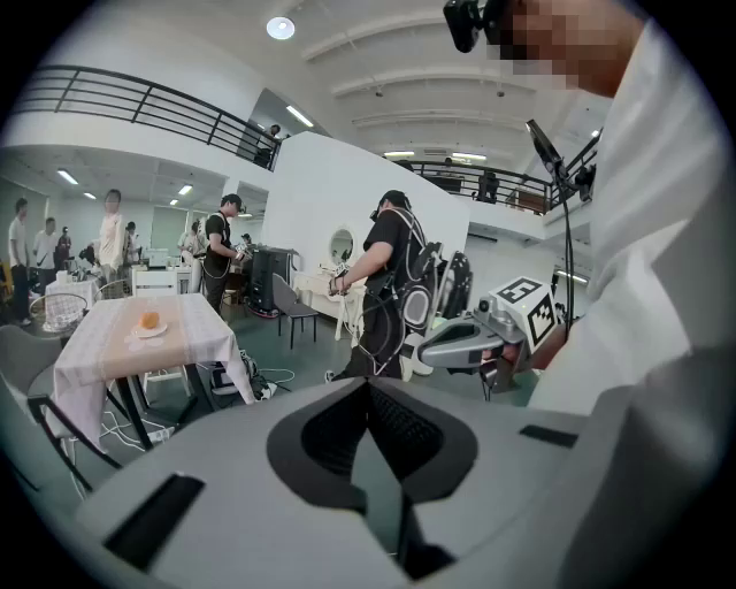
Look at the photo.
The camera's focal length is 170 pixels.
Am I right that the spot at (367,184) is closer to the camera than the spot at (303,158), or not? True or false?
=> true
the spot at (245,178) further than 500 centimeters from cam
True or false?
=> false
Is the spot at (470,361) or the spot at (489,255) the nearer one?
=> spot at (470,361)
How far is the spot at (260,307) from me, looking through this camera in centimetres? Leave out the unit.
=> 241
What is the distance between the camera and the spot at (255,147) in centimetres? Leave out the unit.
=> 276
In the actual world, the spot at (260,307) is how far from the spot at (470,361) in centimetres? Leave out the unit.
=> 284
